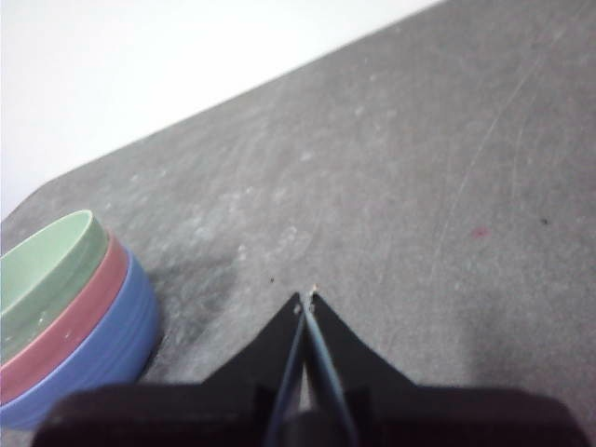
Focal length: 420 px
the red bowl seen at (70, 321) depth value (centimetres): 25.3
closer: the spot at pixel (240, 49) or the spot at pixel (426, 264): spot at pixel (426, 264)
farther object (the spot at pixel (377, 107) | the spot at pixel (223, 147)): spot at pixel (223, 147)
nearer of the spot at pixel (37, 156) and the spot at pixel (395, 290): spot at pixel (395, 290)
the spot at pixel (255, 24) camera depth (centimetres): 72.9
